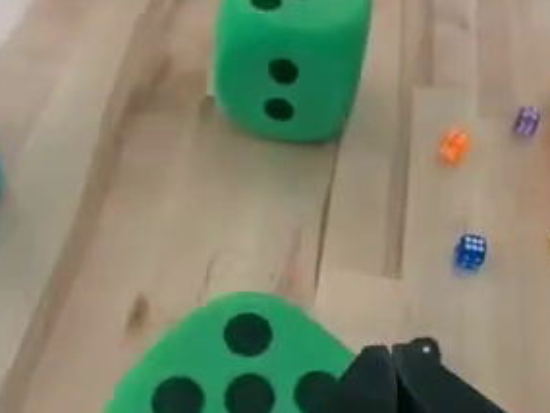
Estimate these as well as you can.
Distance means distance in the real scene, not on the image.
I want to know how far the spot at 244,114 is from the spot at 273,161. No need to be exact. Spell it out. Three centimetres.
How far from the camera would you say the spot at 273,161 is? No need to be exact. Spell it out. Thirty-seven centimetres.
How far into the scene is the spot at 522,134, counting from the camera? No need to be exact. Spell it out. Forty centimetres.
Range to the spot at 43,255? No need to be exact. Spell it out. Thirty-three centimetres.
I'm trying to figure out if the spot at 244,114 or the spot at 350,385 is closer to the camera. Which? The spot at 350,385.
For my depth test, please say which of the spot at 101,168 and the spot at 2,29 is the farther object. The spot at 2,29.
how far the spot at 101,168 from the spot at 350,385
No need to be exact. Spell it out. Thirty centimetres.
